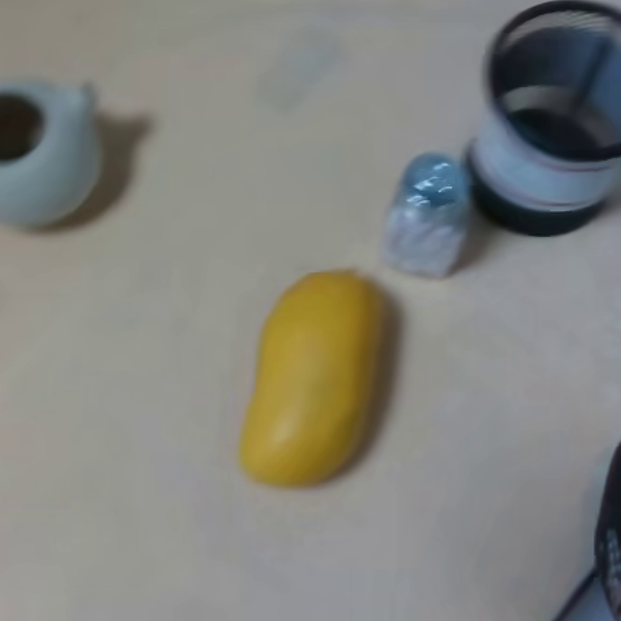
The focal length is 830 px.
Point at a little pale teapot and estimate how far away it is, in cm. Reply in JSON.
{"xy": [19, 161], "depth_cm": 44.5}
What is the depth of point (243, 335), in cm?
45.5
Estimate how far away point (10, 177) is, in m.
0.444
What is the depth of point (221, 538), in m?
0.419
